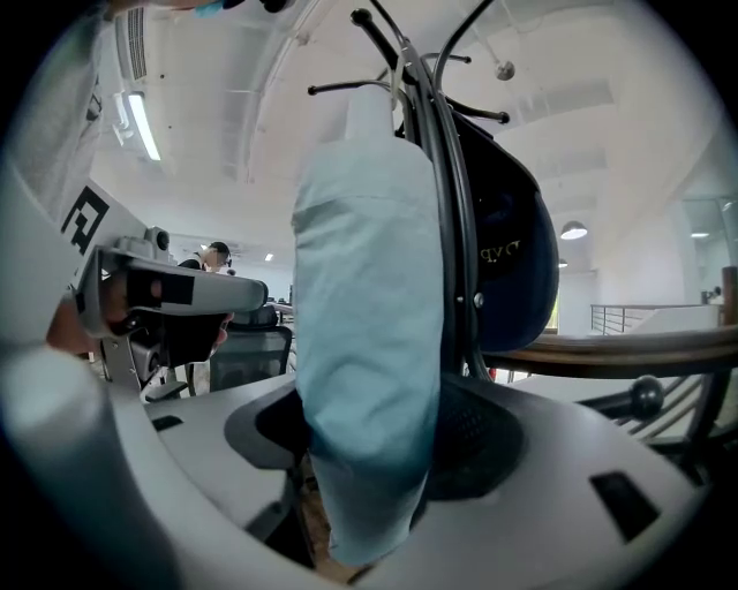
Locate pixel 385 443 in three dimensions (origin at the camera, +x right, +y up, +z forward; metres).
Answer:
(0.006, -0.068, 0.064)

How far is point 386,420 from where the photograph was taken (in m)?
0.07

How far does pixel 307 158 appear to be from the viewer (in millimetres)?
2678

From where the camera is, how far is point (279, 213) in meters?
3.95

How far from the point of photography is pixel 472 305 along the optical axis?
0.413 ft

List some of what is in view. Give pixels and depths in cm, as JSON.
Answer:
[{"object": "coat stand", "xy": [456, 229], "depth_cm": 13.2}]

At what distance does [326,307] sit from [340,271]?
0.02 meters

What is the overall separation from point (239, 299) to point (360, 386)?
105mm

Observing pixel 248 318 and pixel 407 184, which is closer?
pixel 407 184

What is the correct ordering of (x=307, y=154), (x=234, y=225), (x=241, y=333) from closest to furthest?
(x=241, y=333), (x=307, y=154), (x=234, y=225)

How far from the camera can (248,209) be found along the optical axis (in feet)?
11.33

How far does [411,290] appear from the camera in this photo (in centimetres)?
7.8

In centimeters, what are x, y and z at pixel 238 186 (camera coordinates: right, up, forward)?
(-284.0, 225.2, 283.6)

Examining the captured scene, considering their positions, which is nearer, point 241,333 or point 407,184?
point 407,184

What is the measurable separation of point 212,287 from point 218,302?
0.036 ft

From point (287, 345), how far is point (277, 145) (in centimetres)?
321.0

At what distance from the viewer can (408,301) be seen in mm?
77

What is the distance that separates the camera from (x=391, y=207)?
76 mm
